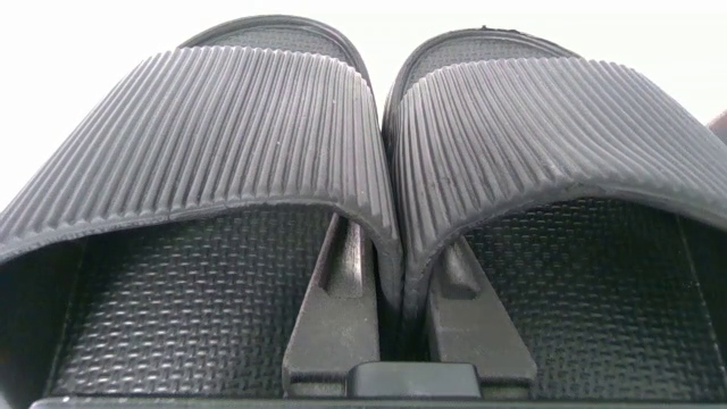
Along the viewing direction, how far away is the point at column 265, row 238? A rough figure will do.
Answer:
10 centimeters
